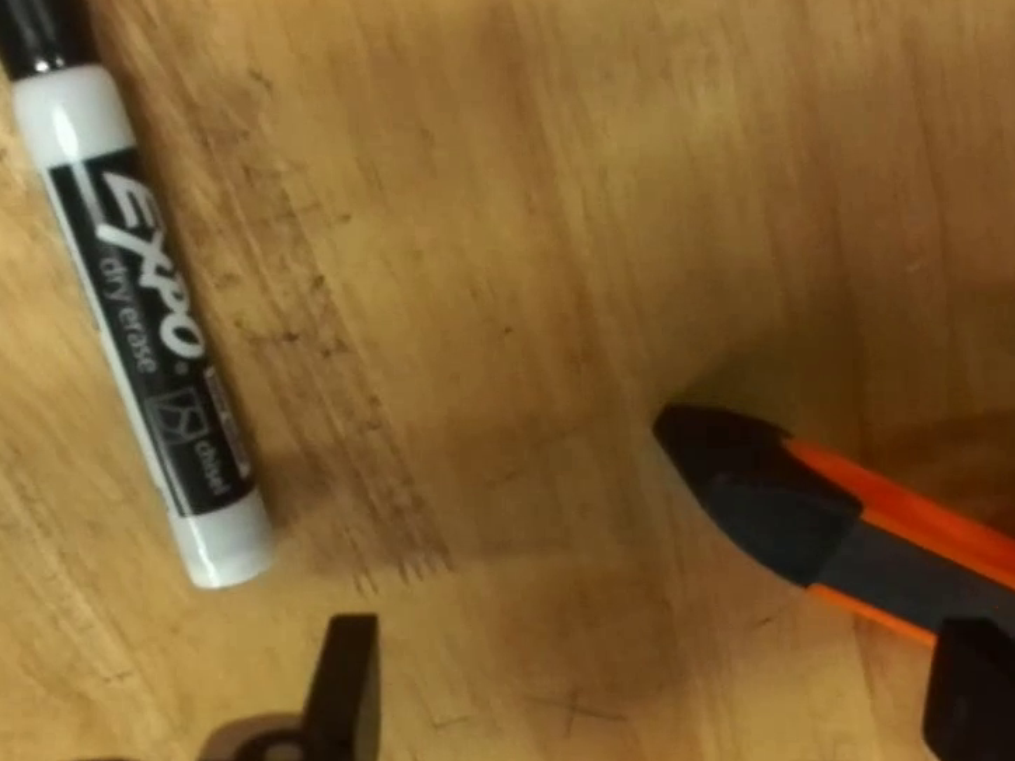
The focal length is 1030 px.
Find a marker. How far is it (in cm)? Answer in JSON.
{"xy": [153, 323], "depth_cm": 17.6}
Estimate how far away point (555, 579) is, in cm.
22.0
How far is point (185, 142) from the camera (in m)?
0.181
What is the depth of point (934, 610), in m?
0.183
